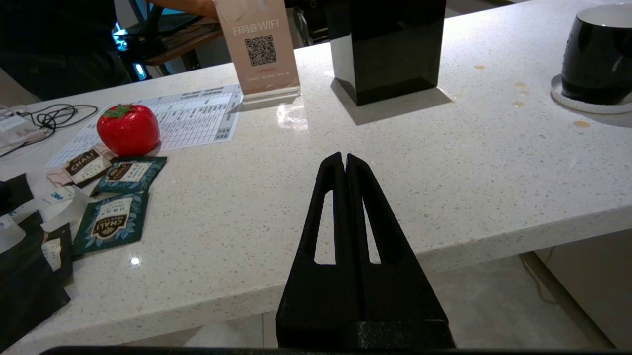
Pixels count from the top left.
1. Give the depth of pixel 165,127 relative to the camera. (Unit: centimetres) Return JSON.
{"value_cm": 48.6}
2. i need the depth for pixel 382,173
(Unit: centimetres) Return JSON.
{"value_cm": 35.5}
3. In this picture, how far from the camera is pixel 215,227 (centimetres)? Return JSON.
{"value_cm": 32.2}
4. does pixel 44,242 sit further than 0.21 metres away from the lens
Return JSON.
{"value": true}
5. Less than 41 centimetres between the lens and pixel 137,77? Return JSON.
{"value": false}
